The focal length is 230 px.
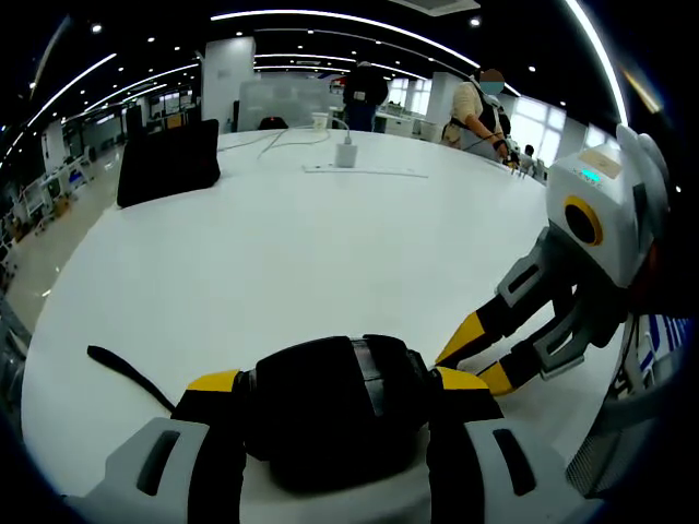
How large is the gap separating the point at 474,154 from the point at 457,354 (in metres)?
1.482

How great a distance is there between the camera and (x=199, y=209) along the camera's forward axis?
29.2 cm

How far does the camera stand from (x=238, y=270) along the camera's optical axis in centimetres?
21.2

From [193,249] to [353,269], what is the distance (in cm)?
18.3

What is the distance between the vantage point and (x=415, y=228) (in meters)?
0.315

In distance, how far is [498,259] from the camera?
0.948 ft

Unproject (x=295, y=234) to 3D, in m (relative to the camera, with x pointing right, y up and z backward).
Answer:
(-0.057, 0.037, -0.267)

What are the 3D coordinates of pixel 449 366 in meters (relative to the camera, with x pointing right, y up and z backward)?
(0.079, -0.075, -0.149)

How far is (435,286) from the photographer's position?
23.3 cm

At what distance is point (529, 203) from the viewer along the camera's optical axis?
1.935 feet

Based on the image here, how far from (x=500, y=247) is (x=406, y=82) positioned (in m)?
6.824

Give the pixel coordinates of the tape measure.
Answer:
[340, 409]

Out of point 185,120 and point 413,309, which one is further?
point 185,120

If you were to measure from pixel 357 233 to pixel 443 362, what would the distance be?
18.6cm

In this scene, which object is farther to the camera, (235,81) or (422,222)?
(235,81)

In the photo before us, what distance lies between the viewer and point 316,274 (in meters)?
0.222

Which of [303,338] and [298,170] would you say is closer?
[303,338]

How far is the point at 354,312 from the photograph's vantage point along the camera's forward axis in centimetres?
19.4
